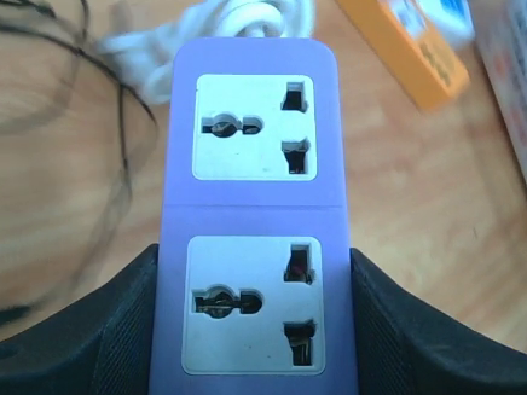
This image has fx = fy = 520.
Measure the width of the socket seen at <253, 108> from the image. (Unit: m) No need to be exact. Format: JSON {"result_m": 0.03}
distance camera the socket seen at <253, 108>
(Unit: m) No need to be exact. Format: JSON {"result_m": 0.15}
